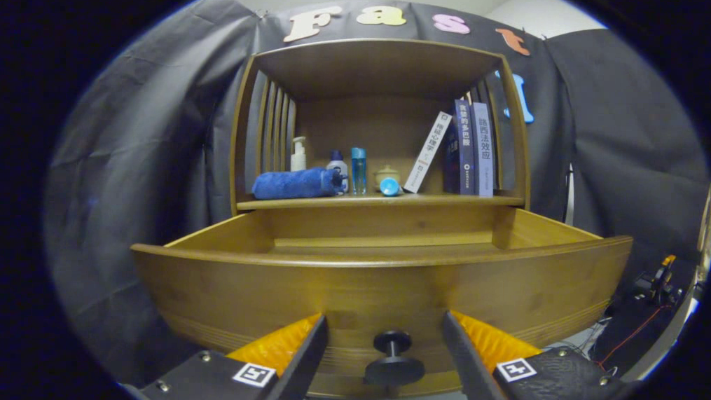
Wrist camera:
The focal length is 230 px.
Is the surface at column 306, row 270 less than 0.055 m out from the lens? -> no
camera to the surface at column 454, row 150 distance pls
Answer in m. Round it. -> Estimated at 0.51 m.
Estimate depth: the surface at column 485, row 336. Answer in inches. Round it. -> Looks like 3 in.
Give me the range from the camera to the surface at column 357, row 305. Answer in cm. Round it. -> It's roughly 13 cm from the lens.
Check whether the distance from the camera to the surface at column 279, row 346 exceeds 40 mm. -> yes
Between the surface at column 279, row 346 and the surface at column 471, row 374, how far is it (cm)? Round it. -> The distance is about 10 cm.
